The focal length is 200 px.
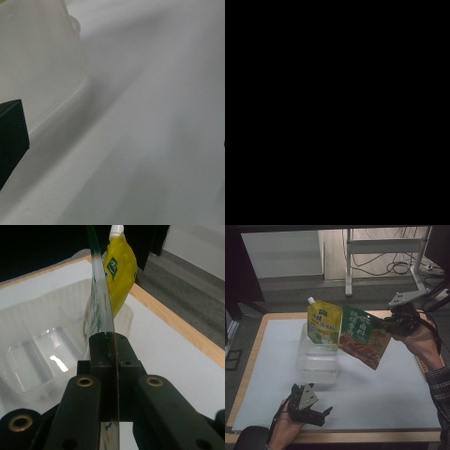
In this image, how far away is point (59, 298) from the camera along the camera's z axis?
39.2cm

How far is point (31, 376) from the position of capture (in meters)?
0.360

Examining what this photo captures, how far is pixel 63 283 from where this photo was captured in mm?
541

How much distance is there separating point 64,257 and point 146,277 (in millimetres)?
684

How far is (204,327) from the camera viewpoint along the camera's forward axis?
4.651ft

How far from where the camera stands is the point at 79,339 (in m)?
0.405

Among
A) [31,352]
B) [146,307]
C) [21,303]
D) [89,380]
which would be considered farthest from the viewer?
[146,307]

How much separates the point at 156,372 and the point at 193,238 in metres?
1.597

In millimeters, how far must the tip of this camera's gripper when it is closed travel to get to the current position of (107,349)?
18

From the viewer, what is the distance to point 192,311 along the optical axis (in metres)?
1.503

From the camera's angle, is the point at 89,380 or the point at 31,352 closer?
the point at 89,380

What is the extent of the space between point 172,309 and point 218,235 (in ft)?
1.990

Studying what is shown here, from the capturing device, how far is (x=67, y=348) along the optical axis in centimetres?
40.7

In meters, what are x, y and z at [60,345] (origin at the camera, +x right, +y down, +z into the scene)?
(-0.107, 0.016, 0.409)

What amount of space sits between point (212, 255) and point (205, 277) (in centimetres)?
17.0

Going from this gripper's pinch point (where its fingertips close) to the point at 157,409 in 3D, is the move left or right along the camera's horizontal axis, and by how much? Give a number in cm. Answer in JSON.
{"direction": "right", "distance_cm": 1.7}

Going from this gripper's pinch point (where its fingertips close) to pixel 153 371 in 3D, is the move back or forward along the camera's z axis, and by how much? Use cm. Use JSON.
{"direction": "forward", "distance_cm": 28.4}

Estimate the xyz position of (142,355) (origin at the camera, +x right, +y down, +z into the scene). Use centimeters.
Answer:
(5.9, 3.6, 41.5)

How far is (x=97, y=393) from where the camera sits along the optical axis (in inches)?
2.60

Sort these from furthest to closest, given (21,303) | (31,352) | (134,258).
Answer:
(31,352) → (21,303) → (134,258)

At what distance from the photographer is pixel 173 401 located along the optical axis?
6.3 cm

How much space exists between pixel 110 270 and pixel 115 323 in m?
0.136

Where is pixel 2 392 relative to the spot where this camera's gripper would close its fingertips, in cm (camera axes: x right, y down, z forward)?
(-18.7, 8.9, 22.2)

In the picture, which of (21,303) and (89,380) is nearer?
(89,380)

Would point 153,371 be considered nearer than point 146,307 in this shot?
Yes

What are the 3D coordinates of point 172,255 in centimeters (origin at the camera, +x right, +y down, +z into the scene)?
(52.3, -72.0, 185.3)

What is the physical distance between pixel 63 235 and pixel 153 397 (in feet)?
4.985
